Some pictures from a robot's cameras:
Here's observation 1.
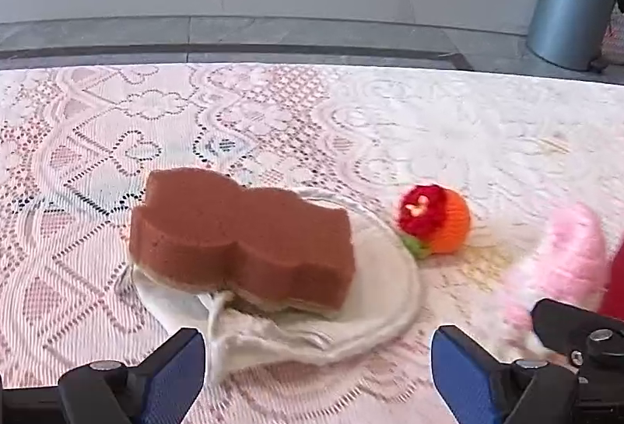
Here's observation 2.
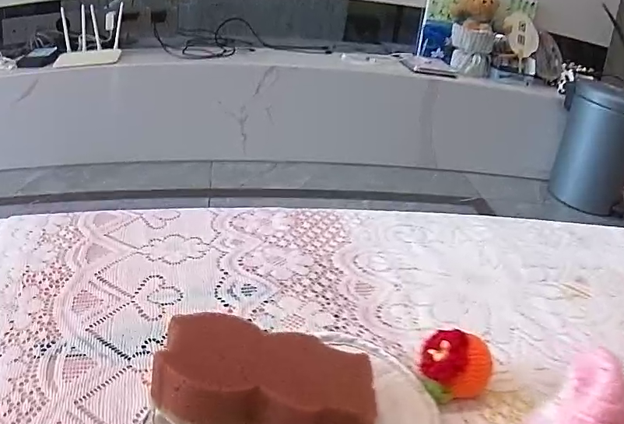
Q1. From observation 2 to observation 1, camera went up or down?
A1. down

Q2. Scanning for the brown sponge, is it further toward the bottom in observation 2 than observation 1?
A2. yes

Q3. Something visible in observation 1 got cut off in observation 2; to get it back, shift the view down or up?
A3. down

